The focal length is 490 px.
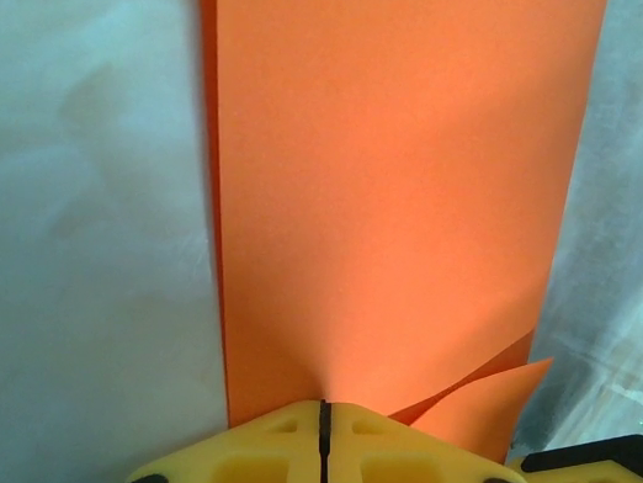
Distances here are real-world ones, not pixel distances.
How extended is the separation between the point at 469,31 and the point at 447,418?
0.304 ft

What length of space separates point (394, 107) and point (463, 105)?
2.0cm

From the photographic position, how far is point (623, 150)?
155 millimetres

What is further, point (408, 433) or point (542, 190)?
point (542, 190)

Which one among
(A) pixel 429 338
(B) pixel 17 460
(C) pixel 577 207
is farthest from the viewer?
(C) pixel 577 207

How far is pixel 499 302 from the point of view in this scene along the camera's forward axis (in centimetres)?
12.8

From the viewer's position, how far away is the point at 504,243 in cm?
12.1

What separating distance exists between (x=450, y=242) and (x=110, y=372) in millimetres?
72

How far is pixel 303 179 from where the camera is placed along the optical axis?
75 millimetres

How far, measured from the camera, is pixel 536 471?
0.479 ft

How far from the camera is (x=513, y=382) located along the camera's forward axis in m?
0.146

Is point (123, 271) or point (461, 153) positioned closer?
point (123, 271)

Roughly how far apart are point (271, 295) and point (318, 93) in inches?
1.26

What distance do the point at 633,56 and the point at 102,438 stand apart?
164mm

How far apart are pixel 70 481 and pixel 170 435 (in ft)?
0.048

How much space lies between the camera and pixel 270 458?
0.070 meters

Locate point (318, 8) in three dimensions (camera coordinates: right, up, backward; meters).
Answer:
(0.000, 0.032, -0.067)

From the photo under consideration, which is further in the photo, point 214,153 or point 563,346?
point 563,346

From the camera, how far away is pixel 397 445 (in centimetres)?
7.1

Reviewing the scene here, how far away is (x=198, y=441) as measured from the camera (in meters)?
0.078

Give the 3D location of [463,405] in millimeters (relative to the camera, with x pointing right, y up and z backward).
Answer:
(38, -44, -130)

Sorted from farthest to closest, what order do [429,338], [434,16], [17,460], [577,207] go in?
[577,207]
[429,338]
[434,16]
[17,460]

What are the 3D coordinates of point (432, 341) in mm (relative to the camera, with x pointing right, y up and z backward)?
(26, -23, -112)
